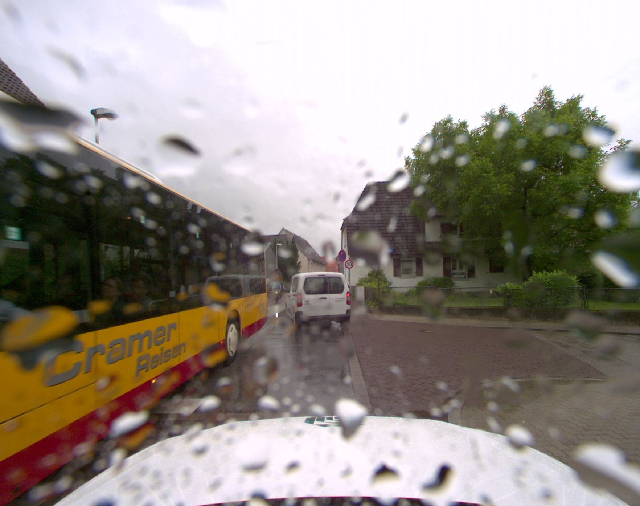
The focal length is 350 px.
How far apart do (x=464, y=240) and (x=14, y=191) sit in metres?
24.8

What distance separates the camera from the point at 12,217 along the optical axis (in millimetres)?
4600

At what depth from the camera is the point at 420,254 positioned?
24.2 metres

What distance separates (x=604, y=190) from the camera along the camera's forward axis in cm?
1645

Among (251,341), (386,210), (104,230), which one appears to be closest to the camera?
(104,230)

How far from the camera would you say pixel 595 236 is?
18955 mm

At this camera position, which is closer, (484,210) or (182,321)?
(182,321)

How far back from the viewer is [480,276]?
79.9 ft

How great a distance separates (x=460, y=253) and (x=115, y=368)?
73.8ft

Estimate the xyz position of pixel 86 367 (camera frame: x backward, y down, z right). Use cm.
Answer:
(-267, 86, -177)

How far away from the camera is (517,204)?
2022cm

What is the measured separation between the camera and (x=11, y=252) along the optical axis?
487cm

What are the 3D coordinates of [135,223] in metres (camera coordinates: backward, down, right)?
(-6.84, -0.54, -3.47)

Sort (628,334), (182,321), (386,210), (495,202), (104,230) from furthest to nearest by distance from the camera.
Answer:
(386,210) → (495,202) → (628,334) → (104,230) → (182,321)

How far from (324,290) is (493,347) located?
15.9 feet

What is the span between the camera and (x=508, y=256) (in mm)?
21531

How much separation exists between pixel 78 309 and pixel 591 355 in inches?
366

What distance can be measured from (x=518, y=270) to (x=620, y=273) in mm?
5651

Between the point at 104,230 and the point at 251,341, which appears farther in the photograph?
the point at 251,341

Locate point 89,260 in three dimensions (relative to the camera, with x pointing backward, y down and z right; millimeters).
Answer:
(-4115, 93, -2631)

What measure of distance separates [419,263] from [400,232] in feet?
9.45

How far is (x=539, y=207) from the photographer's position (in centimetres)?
1819

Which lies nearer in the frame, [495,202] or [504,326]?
[504,326]
